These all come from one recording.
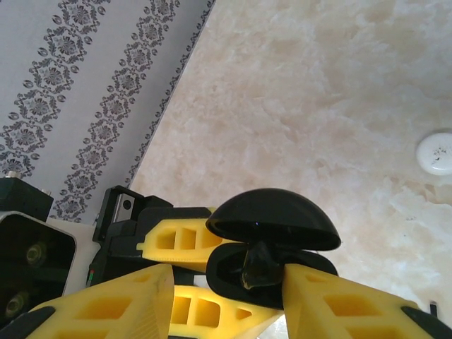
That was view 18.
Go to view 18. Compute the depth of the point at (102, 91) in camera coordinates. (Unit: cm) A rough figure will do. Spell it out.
Fifty-seven centimetres.
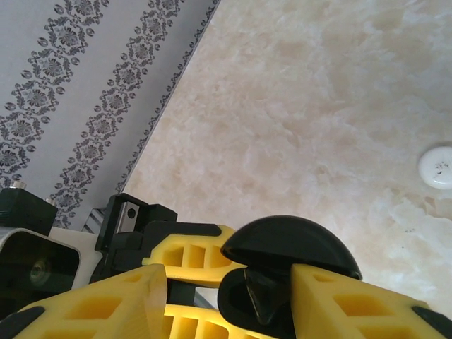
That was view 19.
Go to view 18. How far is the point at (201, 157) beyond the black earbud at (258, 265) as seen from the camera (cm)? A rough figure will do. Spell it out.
Forty-three centimetres.
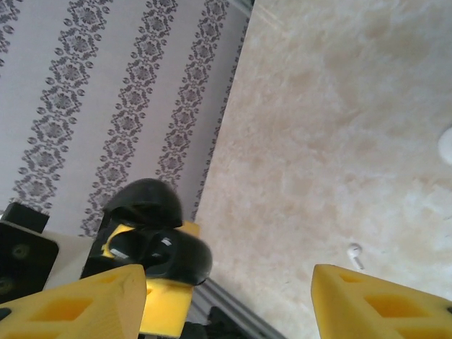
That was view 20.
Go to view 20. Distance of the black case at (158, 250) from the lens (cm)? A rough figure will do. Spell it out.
Eleven centimetres.
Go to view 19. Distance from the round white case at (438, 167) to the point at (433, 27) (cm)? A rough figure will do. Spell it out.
Twenty centimetres.
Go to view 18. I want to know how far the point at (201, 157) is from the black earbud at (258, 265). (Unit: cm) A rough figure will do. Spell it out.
Forty-four centimetres.
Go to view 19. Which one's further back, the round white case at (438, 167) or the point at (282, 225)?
The round white case at (438, 167).
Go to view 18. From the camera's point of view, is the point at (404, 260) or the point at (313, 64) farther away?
The point at (313, 64).
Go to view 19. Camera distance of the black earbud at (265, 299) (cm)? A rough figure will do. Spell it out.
Ten centimetres.
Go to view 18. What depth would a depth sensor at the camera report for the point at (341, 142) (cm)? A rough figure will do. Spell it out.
Thirty-nine centimetres.
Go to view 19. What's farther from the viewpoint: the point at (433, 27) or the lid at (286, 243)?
The point at (433, 27).
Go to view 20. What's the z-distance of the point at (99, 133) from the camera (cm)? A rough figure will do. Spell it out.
Sixty-one centimetres.
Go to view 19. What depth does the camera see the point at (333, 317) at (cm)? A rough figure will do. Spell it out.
Six centimetres.
